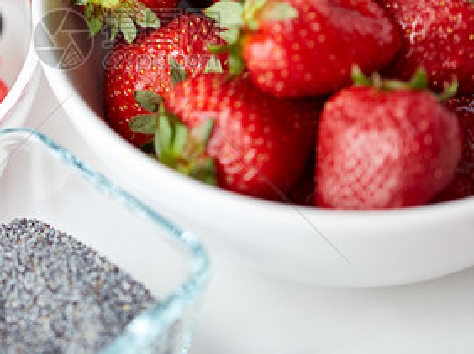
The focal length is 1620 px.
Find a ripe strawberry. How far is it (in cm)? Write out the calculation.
Pixel: (305, 31)
Opposite edges: (205, 12), (399, 39)
Apparent size = sqrt((399 - 205)^2 + (39 - 12)^2) = 196 px
True size: about 4.5 cm
Distance from the camera = focal length * true size / apparent size = 1620 * 4.5 / 196 = 37.2 cm
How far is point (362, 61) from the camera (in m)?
0.37
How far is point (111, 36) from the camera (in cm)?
42.1
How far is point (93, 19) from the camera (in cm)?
41.8
